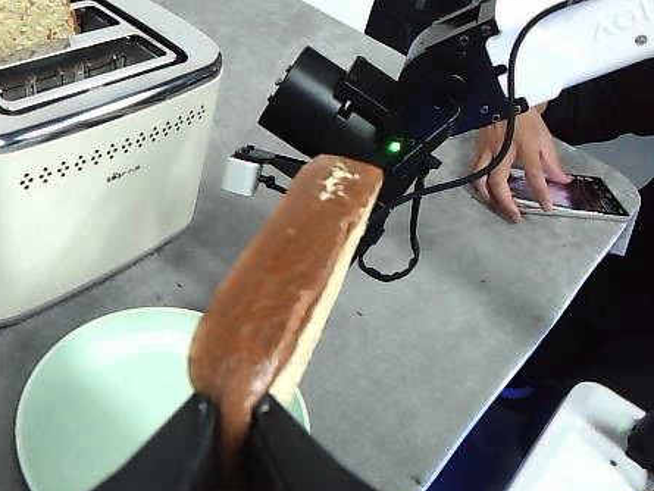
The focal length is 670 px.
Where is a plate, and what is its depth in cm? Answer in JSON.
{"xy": [110, 381], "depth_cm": 49.1}
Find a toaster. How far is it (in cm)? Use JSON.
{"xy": [33, 174], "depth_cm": 41.8}
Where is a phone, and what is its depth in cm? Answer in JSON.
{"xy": [584, 196], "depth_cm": 82.3}
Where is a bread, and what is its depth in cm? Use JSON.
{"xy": [6, 6], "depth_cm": 45.6}
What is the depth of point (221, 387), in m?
0.115
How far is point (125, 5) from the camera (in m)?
0.545
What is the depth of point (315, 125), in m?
0.451
